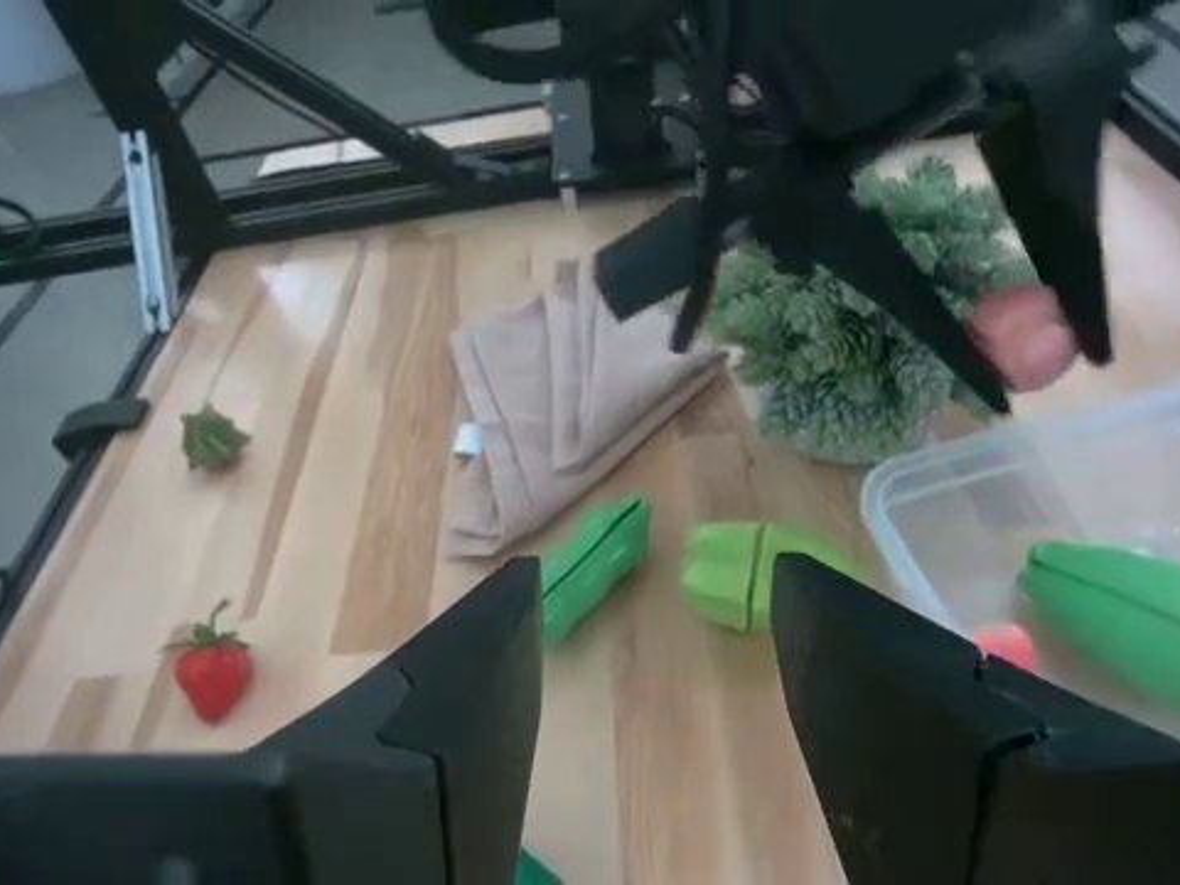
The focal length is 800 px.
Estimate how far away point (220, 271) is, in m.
0.652
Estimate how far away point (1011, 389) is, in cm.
22.6
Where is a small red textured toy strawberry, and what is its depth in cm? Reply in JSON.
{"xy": [212, 652], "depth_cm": 35.5}
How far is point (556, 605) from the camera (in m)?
0.346
